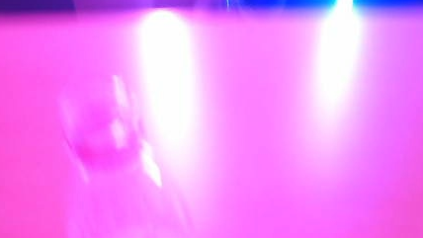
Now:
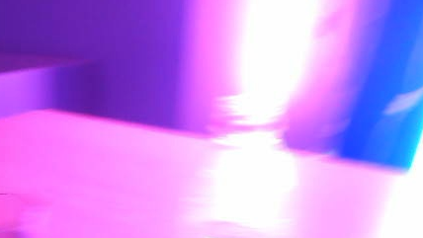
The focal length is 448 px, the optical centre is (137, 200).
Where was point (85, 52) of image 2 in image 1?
out of view
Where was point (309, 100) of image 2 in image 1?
out of view
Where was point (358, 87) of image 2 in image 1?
out of view
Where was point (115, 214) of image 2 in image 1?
[17, 169]
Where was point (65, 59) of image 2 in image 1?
out of view
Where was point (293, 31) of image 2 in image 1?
out of view
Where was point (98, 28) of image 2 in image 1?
out of view
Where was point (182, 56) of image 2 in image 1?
out of view
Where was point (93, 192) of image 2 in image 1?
out of view
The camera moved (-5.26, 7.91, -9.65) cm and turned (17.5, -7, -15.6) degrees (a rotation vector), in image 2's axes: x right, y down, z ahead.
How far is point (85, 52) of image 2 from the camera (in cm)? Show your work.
In image 1: out of view, so can't triangulate
Depth ≈ 223.0 cm
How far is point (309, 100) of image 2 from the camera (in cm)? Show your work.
In image 1: out of view, so can't triangulate
Depth ≈ 156.9 cm
